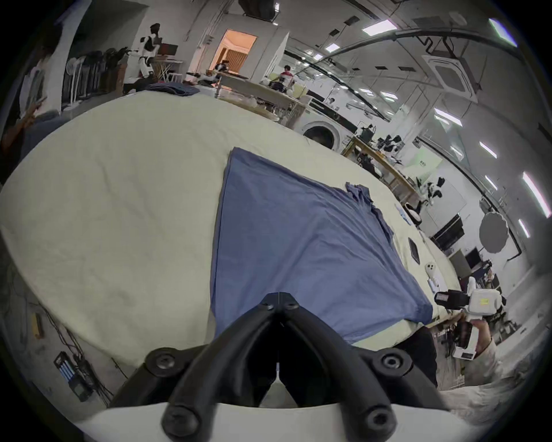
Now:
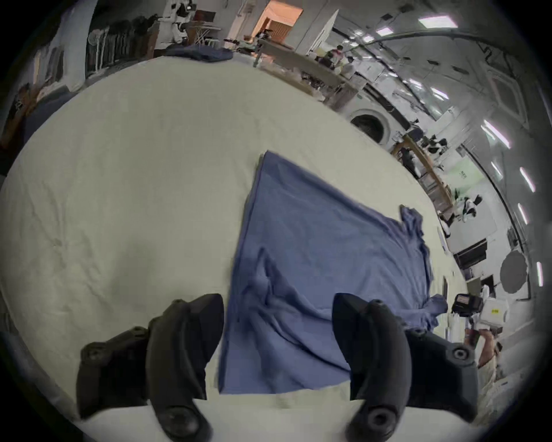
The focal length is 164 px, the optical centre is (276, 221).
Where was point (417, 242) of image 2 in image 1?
[367, 206]
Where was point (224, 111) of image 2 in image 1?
[204, 129]
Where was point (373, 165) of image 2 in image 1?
[320, 160]
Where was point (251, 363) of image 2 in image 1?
[239, 256]
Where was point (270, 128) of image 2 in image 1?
[235, 138]
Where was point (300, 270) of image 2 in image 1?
[264, 205]
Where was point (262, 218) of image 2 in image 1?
[236, 179]
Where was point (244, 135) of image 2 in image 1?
[219, 142]
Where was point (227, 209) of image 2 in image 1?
[215, 175]
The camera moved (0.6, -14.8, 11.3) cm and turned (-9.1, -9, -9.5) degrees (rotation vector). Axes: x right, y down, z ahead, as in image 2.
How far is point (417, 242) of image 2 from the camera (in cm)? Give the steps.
In image 1: (367, 206)
Lens distortion: too large to triangulate
Depth ~ 41.4 cm
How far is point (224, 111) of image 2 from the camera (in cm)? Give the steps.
In image 1: (204, 129)
Lens distortion: too large to triangulate
Depth ~ 28.7 cm
